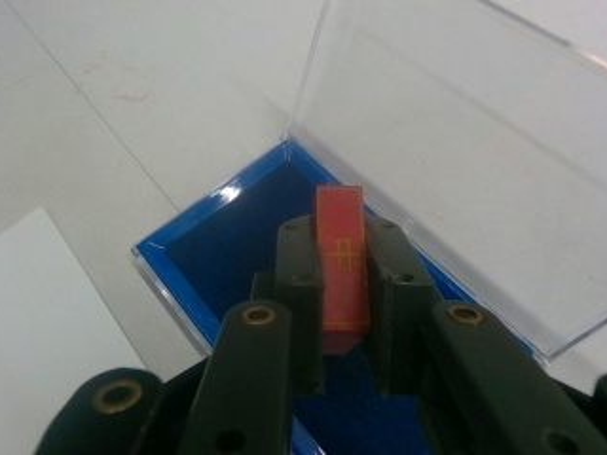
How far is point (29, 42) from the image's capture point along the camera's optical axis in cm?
25.2

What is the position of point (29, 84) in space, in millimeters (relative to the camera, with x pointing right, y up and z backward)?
(-158, 83, -235)

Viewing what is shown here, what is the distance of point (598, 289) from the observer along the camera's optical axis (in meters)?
0.168

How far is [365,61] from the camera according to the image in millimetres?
234

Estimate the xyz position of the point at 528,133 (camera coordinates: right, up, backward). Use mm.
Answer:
(112, 47, -206)

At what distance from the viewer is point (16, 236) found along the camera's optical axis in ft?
0.616

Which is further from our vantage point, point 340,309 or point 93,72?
point 93,72

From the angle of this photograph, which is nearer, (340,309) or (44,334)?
(340,309)

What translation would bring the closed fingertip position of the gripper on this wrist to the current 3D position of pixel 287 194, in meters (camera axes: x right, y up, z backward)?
(-0.014, 0.020, -0.063)

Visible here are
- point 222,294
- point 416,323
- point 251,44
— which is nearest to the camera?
point 416,323

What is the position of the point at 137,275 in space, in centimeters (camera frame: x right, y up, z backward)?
(-7.2, -2.1, -17.7)

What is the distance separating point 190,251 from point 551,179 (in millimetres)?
166

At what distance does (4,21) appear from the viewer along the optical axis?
10.31 inches

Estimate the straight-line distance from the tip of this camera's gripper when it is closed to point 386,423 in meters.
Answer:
0.064

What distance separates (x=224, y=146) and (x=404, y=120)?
0.305 feet

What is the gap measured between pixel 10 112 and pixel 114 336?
150 mm

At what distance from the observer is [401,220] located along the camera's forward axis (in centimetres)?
18.5

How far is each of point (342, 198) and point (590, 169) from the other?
161 millimetres

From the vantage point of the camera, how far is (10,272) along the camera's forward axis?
17.9cm

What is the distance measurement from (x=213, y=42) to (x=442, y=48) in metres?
0.135

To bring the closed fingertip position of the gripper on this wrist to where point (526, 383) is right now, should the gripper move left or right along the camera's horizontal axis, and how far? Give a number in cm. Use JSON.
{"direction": "right", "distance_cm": 2.2}

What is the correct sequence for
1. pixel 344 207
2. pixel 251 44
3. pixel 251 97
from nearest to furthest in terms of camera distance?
pixel 344 207
pixel 251 97
pixel 251 44

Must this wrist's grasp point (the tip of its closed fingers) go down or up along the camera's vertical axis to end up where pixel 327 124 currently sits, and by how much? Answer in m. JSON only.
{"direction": "up", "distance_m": 0.060}

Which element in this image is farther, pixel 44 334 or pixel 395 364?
pixel 44 334

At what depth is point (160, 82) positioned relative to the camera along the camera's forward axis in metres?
0.232

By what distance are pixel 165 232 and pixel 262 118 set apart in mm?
85

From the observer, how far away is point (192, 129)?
8.45 inches
